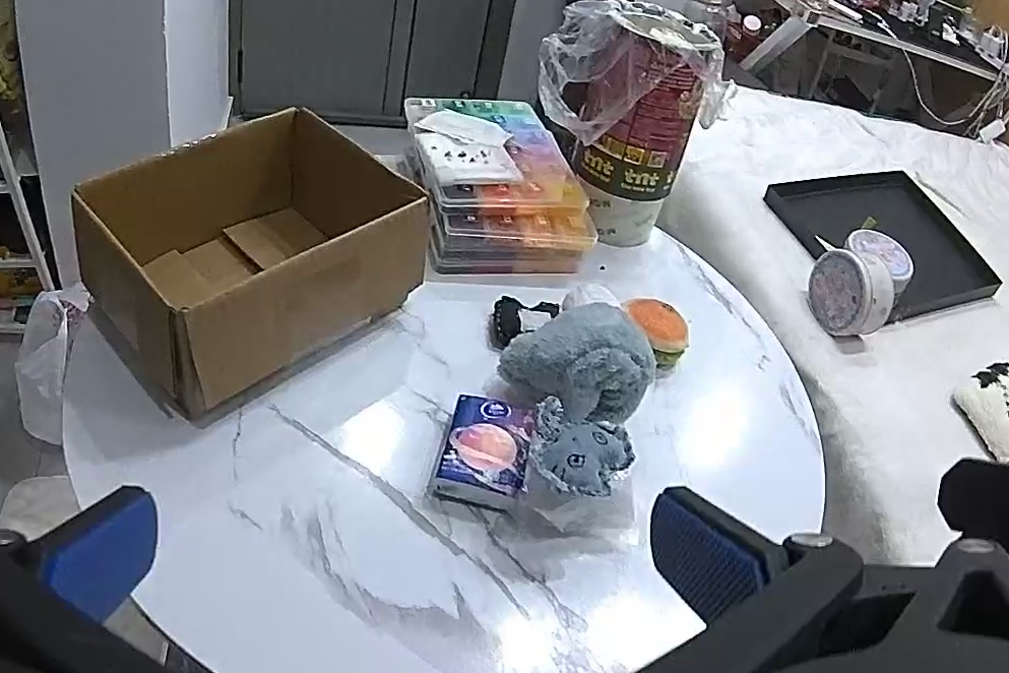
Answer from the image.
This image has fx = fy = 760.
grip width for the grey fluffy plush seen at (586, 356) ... 8.2 cm.
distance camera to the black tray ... 114.9 cm.
